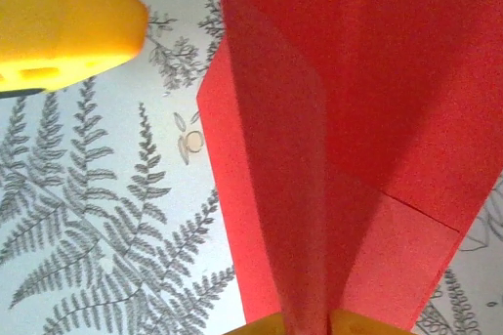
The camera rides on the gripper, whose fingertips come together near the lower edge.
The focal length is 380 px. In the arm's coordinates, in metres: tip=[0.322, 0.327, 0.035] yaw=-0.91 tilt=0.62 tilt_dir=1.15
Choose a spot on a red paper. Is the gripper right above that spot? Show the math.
Red paper: at (373, 91)
Where the gripper would land: (312, 328)
Offset right in the picture ≈ 0.015 m
Offset up in the picture ≈ 0.062 m
Picture right, in the arm's axes = (cos(yaw), sin(yaw)) = (cos(-0.91), sin(-0.91)) = (0.614, -0.790)
Picture up, in the arm's axes = (-sin(yaw), cos(yaw)) = (0.790, 0.614)
Move = offset right * picture right + offset up * picture up = 0.015 * (0.614, -0.790) + 0.062 * (0.790, 0.614) = (0.058, 0.026) m
Target = tip + move = (0.322, 0.327) + (0.058, 0.026) = (0.380, 0.353) m
Length of the move = sqrt(0.058^2 + 0.026^2) = 0.064 m
Lined up (within 0.02 m)? 0.064 >= 0.02, so no
